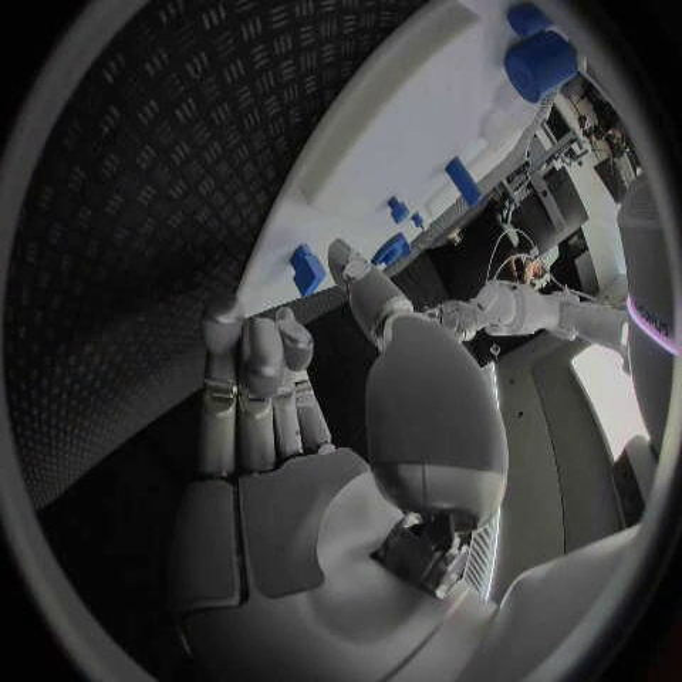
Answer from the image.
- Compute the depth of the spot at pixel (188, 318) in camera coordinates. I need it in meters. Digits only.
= 0.104
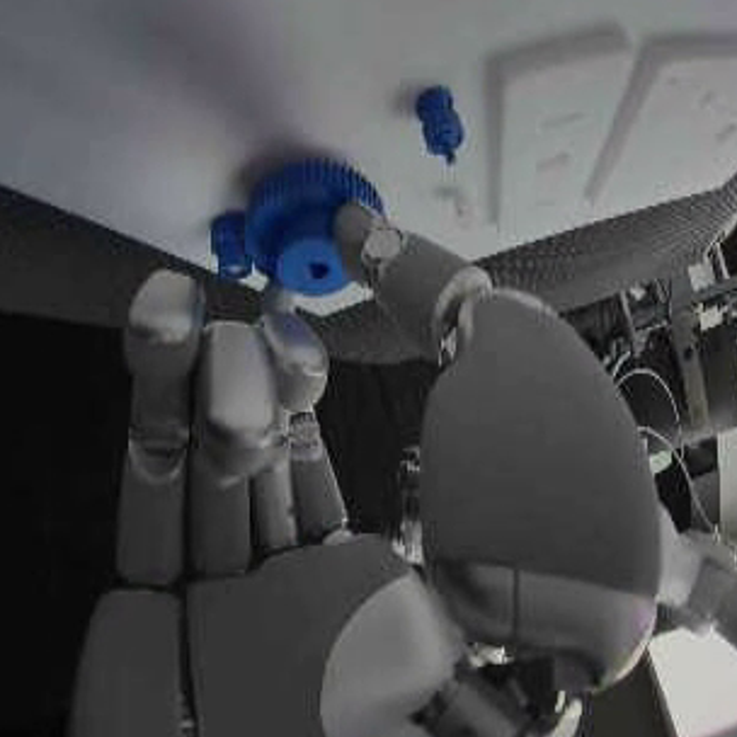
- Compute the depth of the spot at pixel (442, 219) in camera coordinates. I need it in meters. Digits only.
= 0.179
